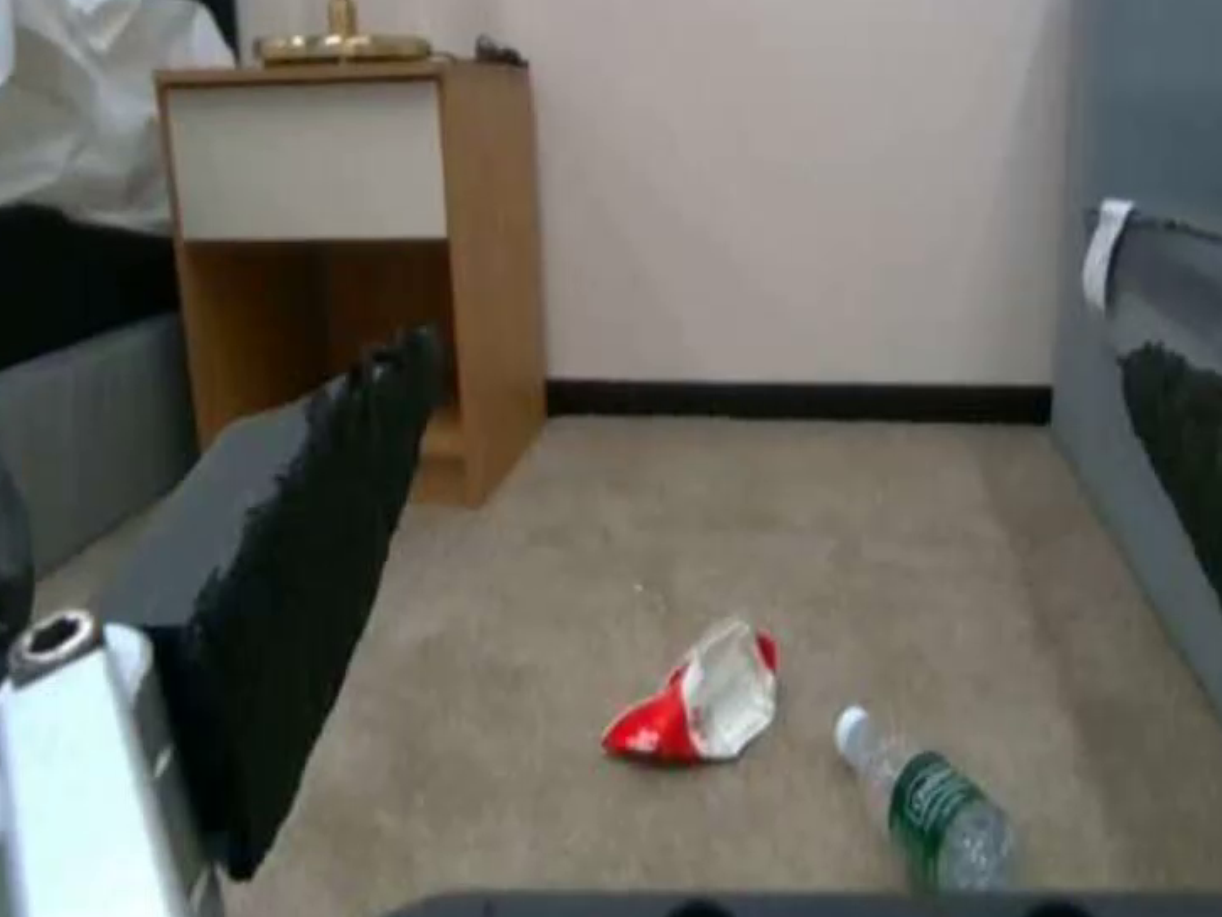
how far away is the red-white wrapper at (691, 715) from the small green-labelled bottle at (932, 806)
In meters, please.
0.213 meters
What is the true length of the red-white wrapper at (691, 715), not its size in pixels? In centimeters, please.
14.3 centimeters
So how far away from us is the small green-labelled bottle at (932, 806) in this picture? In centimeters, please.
56.4 centimeters
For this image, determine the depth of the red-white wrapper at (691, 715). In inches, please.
27.3 inches
